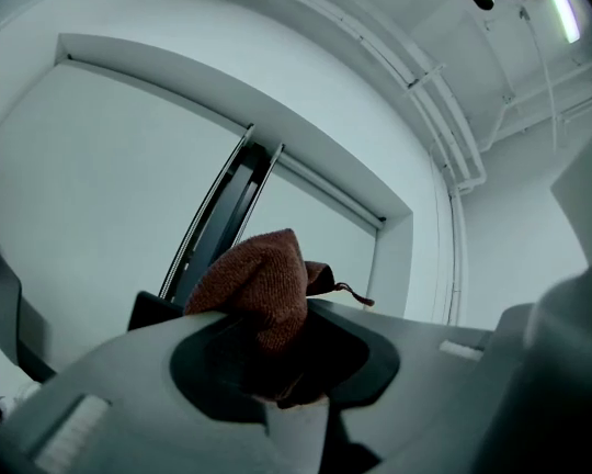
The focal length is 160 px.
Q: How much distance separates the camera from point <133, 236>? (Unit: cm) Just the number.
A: 34.2
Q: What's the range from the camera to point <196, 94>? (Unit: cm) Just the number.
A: 43.1
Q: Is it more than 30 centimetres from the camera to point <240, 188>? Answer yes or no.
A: Yes.
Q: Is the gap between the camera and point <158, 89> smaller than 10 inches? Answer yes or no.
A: No.
